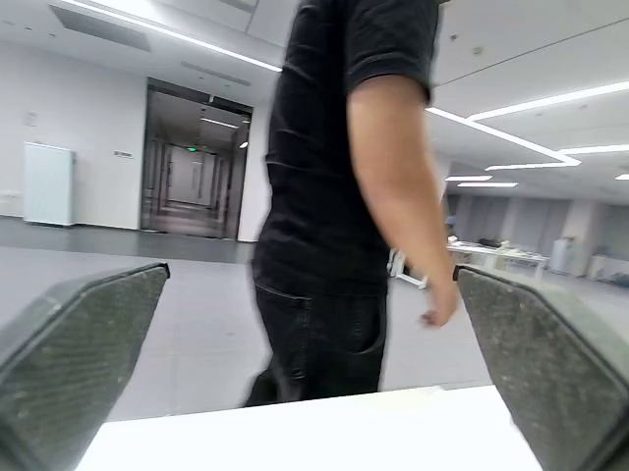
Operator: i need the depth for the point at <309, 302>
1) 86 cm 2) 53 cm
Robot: 2)
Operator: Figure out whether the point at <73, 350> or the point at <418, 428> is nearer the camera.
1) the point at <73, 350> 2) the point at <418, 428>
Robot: 1)
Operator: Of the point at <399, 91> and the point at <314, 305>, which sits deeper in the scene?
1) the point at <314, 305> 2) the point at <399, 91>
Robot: 1)
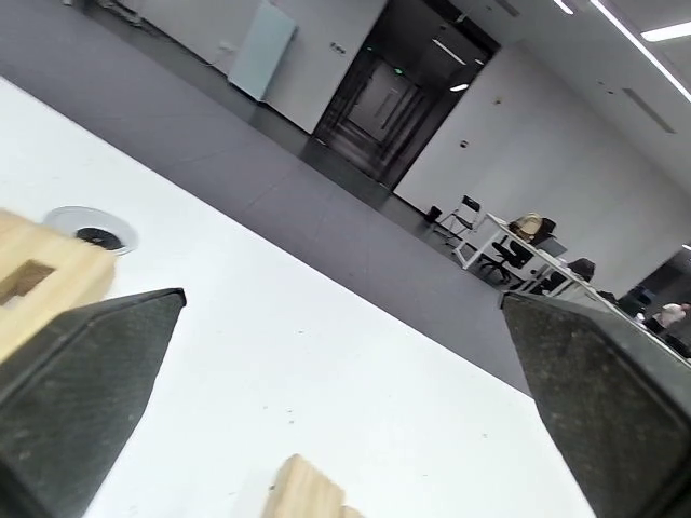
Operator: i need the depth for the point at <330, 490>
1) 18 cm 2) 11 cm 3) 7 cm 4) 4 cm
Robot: 1)
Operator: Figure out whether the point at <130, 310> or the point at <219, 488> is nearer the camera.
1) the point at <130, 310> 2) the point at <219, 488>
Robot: 1)
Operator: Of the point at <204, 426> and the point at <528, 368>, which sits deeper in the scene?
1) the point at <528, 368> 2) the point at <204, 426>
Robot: 2)
